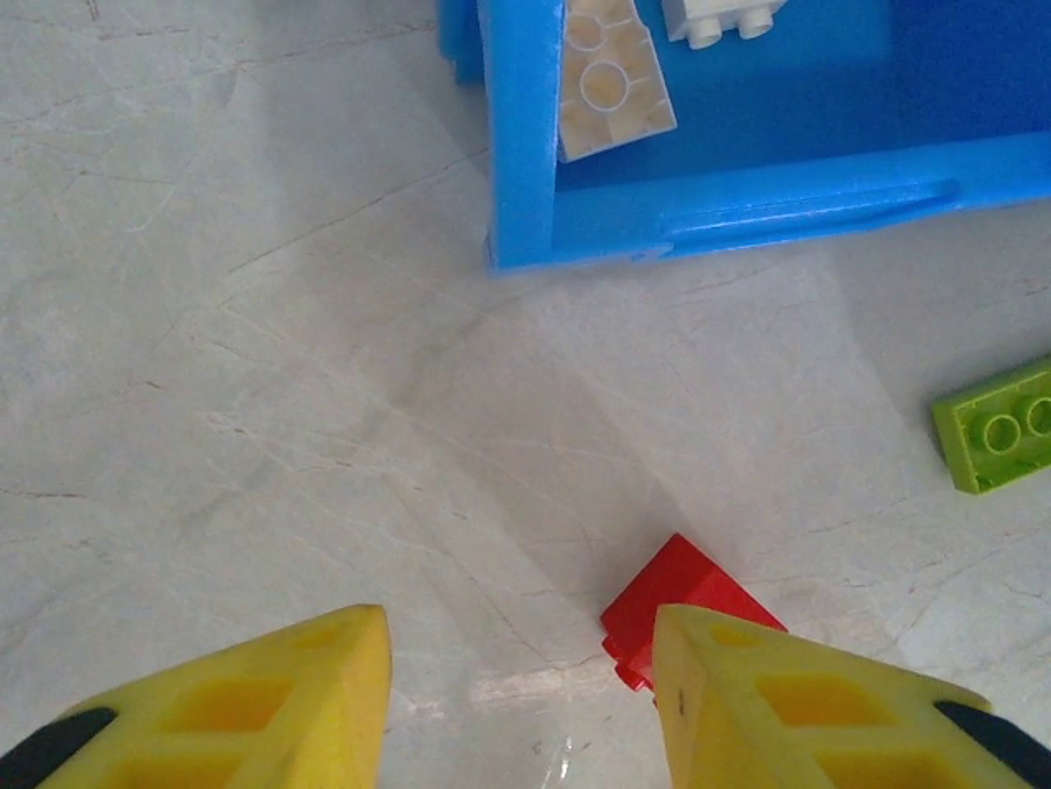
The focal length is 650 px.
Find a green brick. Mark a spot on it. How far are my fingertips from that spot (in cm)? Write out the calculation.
Where the fingertips would meet: pixel (521, 640), depth ~ 9.3 cm
Green brick: pixel (994, 426), depth ~ 21.2 cm
Ahead = object depth - fingertip depth = 21.2 - 9.3 = 11.9 cm
Right of the fingertips ~ 15.8 cm
Down from the fingertips ~ -2.5 cm
Straight-line distance = sqrt(ahead**2 + right**2 + down**2) = sqrt(11.9**2 + 15.8**2 + (-2.5)**2) = 19.9 cm
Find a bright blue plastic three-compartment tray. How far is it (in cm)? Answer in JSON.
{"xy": [874, 114], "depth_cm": 20.0}
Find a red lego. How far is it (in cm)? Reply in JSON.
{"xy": [680, 574], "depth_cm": 19.2}
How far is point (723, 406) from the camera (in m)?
0.21
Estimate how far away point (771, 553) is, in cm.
21.5
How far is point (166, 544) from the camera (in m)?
0.19
